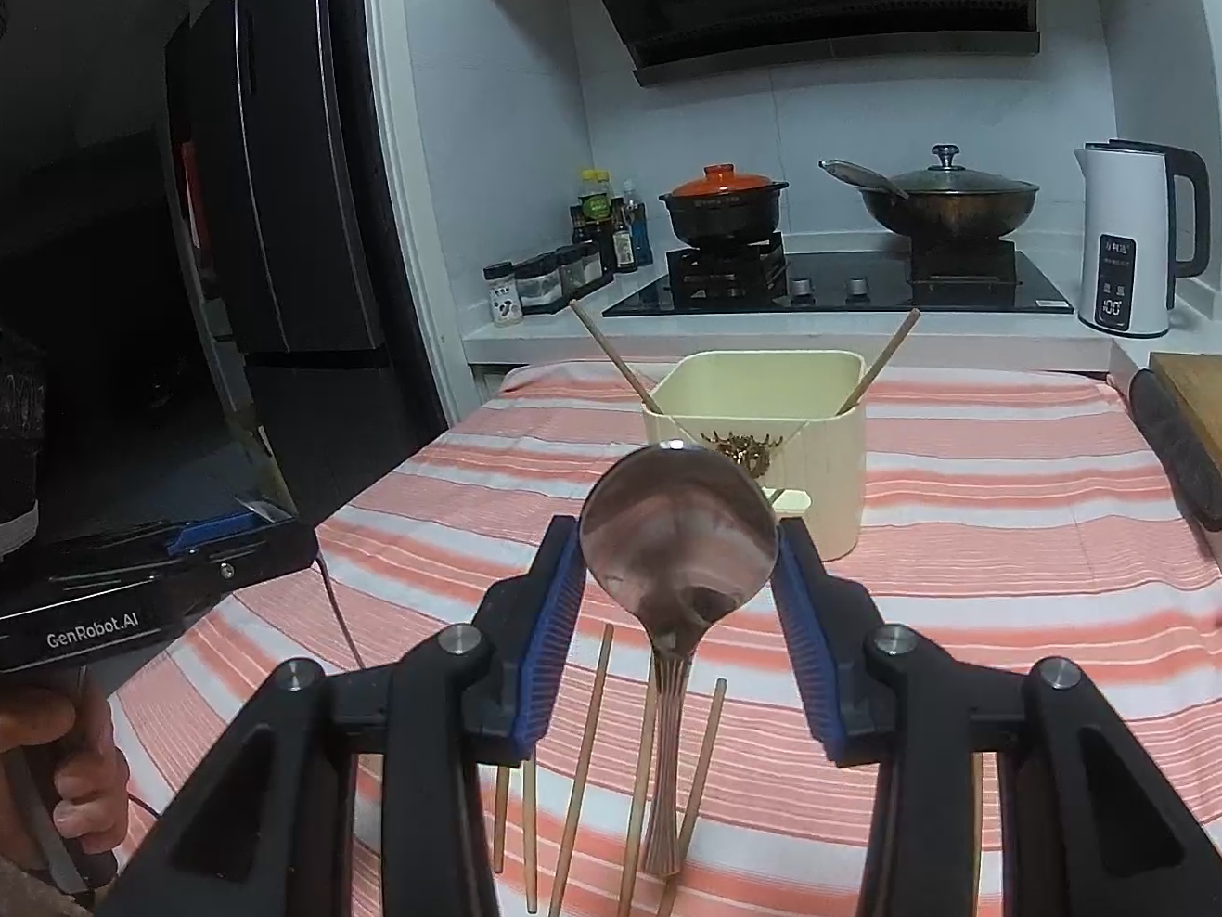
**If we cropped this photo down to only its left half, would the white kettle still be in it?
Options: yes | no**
no

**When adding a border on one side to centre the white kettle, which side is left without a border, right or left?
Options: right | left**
left

